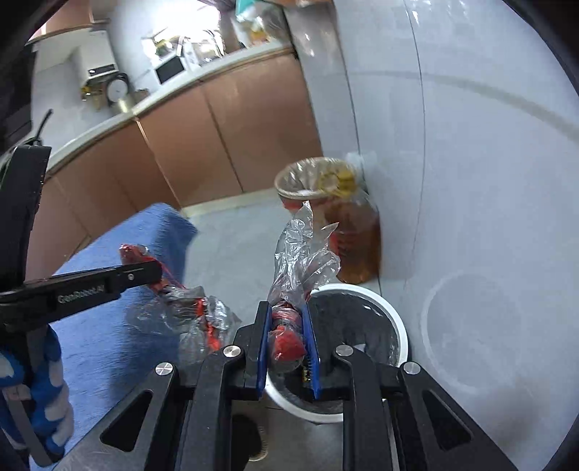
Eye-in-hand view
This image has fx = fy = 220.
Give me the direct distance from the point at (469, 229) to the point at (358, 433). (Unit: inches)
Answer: Around 6.8in
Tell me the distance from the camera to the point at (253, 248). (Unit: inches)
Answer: Around 37.9in
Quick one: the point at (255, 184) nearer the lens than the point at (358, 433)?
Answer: Nope
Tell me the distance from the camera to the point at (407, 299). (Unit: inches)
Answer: Around 13.8in
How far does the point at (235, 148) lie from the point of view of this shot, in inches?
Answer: Around 38.4in
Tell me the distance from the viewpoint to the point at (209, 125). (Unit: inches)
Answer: Around 35.0in
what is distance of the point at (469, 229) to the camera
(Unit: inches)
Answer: Around 5.2in
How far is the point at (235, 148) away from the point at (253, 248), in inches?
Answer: Around 19.6in
